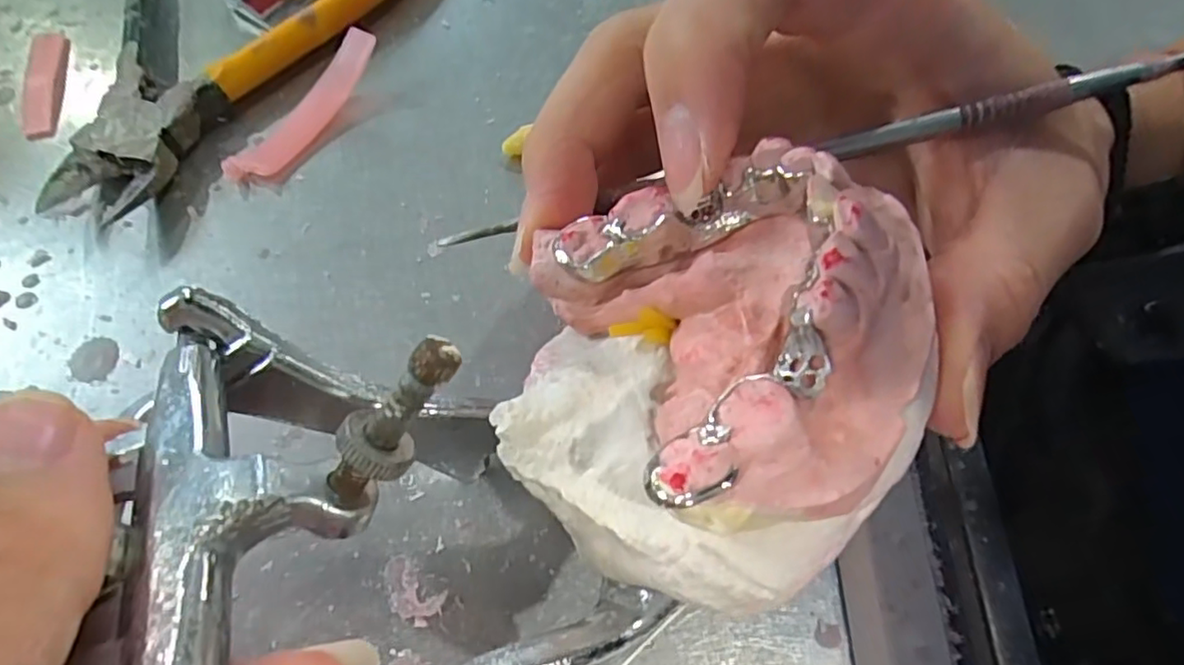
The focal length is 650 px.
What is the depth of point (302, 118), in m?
0.169
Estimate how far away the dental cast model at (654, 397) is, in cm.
9.8
